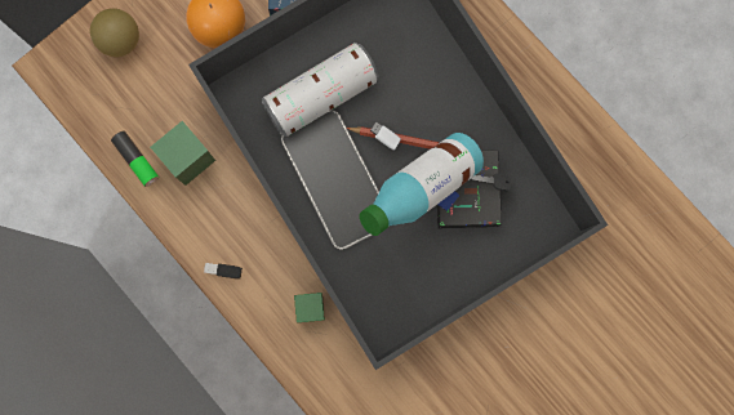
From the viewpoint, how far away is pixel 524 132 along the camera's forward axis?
0.911 m

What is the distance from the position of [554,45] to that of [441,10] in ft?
3.285

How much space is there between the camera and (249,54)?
92.7cm

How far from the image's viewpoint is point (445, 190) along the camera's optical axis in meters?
0.817

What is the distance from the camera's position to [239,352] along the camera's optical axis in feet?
5.705

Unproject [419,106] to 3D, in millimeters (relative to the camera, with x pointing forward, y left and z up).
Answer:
(940, -64, 123)

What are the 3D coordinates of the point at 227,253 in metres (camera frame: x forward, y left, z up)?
(0.911, 0.166, -0.055)

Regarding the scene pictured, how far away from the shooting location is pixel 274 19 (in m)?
0.877

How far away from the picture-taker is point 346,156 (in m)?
0.921

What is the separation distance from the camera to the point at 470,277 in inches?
35.88

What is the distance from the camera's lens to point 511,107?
904 millimetres

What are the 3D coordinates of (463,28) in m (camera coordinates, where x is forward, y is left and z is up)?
(0.904, -0.112, 0.207)

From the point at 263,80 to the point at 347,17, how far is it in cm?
13.0

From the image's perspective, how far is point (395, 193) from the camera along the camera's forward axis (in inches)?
31.04

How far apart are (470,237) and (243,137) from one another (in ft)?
0.980
